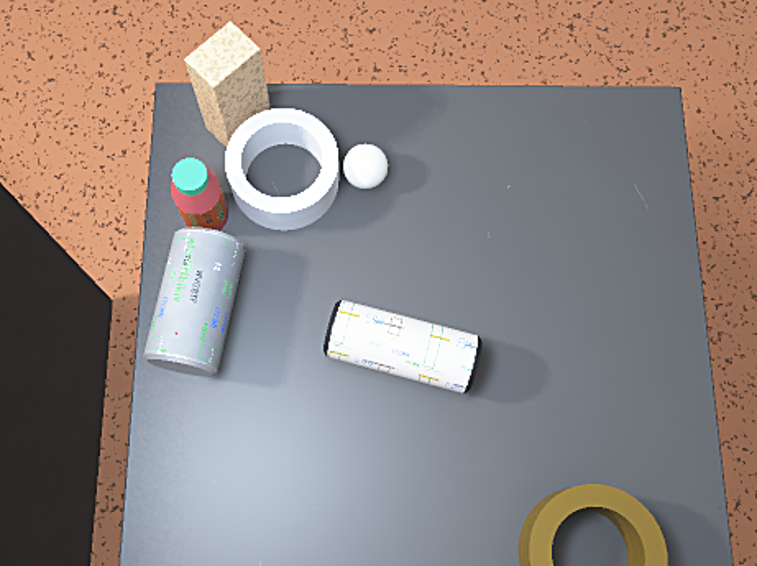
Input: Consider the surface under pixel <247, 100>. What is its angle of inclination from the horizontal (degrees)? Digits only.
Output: 90
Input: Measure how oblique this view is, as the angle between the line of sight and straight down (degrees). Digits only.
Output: 16
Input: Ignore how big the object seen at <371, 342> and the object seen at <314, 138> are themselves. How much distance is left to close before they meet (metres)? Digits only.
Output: 0.09
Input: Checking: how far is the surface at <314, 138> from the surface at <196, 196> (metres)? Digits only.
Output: 0.13
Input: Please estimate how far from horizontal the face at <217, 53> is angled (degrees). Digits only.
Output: 0
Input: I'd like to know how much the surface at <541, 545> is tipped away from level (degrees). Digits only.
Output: 0
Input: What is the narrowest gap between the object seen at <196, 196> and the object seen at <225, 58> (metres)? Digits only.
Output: 0.05
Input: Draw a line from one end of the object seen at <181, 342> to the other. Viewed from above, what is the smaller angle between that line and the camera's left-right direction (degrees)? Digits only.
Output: 80
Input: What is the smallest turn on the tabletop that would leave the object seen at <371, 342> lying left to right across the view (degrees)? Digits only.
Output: 15
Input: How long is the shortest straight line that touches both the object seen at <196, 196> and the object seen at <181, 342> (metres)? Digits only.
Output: 0.01
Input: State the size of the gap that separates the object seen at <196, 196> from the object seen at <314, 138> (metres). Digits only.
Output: 0.01
